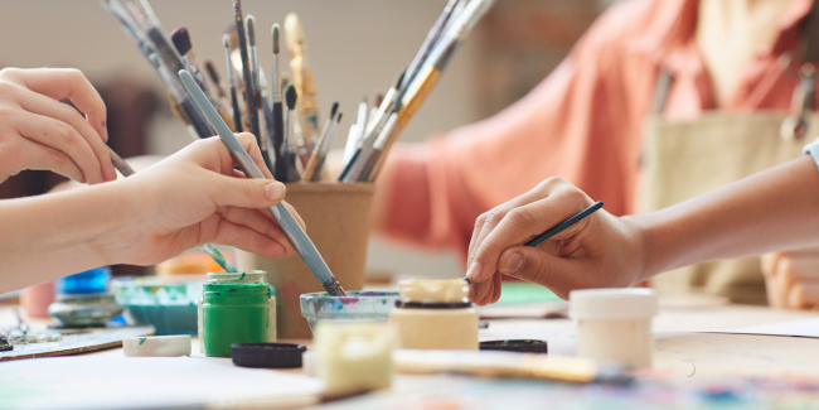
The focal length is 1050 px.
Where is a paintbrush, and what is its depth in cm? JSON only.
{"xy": [275, 210], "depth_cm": 65.2}
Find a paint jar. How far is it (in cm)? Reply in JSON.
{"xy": [435, 316], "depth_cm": 56.6}
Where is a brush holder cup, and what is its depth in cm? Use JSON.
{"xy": [332, 241], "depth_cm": 73.8}
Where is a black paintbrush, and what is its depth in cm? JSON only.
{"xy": [558, 227], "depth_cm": 67.3}
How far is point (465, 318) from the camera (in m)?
0.570
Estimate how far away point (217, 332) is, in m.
0.640
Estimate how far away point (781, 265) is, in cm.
91.4
